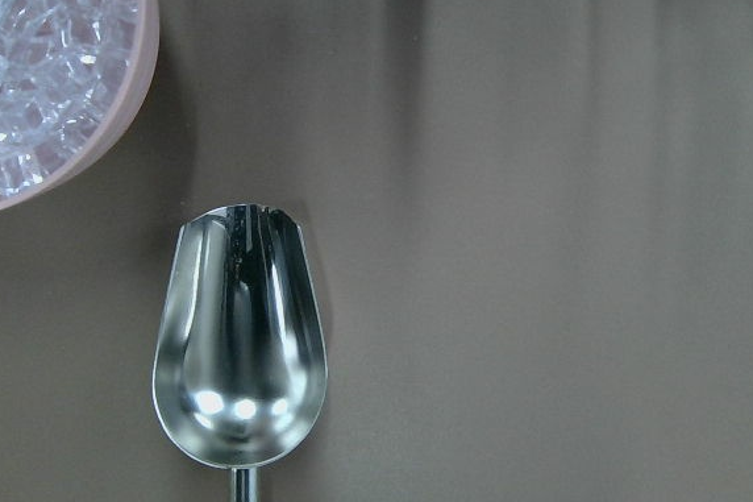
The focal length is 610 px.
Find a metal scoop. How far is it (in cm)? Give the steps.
Location: (240, 364)
Edges: (153, 379), (325, 379)
Span in the image = 325 − 153 = 172 px
Real span ≈ 9.7 cm
Depth = focal length × real span / span in the image = 610 × 9.7 / 172 = 34.4 cm
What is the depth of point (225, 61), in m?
0.368
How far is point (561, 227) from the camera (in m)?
0.380
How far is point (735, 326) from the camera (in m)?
0.388
